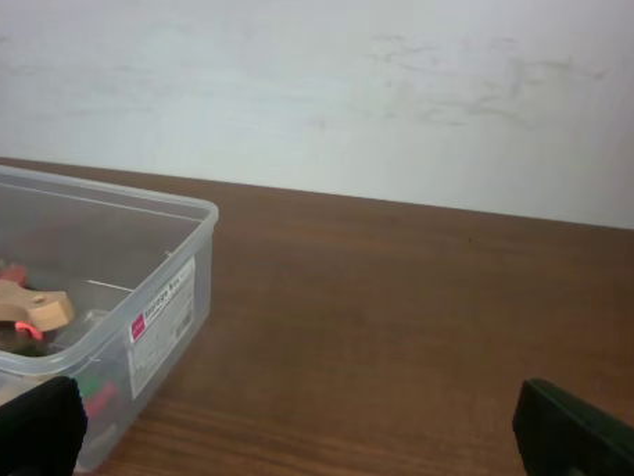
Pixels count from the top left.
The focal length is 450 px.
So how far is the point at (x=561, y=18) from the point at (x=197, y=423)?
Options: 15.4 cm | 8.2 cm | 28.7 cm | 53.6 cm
53.6 cm

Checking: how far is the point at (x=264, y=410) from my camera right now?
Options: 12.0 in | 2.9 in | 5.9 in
12.0 in

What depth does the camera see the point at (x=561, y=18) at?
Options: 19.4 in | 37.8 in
19.4 in

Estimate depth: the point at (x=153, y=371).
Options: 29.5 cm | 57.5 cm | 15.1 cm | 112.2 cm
29.5 cm

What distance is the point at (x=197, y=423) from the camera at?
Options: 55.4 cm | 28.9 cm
28.9 cm

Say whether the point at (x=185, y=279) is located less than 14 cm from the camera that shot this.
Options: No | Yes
No

